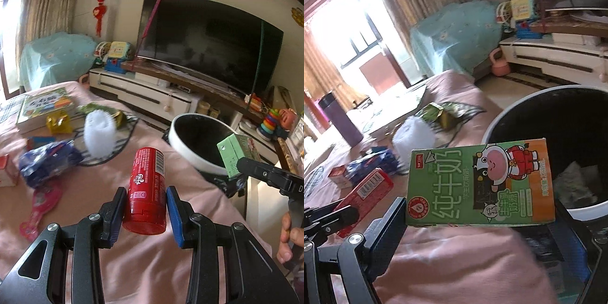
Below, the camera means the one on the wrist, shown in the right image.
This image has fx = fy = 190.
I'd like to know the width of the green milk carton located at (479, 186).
Approx. 4.3 centimeters

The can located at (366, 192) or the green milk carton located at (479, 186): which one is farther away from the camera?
The can

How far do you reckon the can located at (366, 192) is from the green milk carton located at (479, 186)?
Approx. 14.0 centimeters

